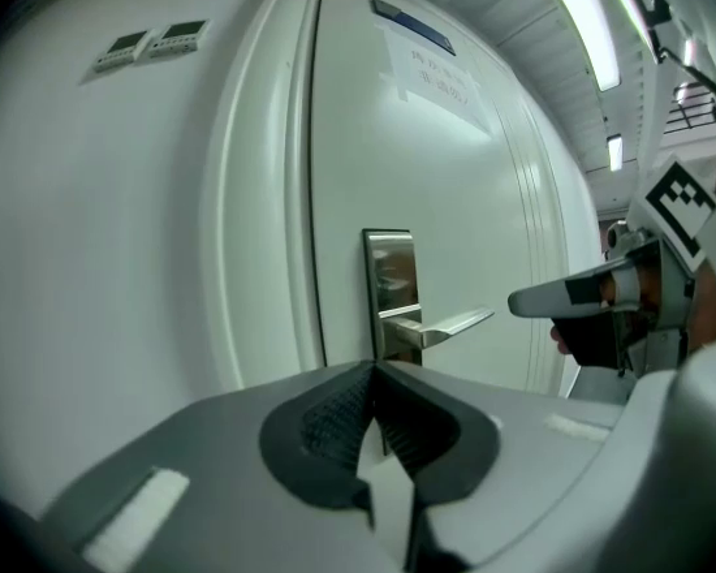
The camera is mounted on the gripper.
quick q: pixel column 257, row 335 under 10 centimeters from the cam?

No.

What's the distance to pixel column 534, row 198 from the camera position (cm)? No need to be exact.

I'd say 44 centimeters.

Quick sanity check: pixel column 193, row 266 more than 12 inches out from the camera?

No.

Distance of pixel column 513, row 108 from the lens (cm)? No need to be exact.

44 centimeters or so.

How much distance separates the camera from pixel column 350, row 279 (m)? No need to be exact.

Its depth is about 0.22 meters.

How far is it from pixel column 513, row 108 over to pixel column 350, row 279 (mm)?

~914 millimeters

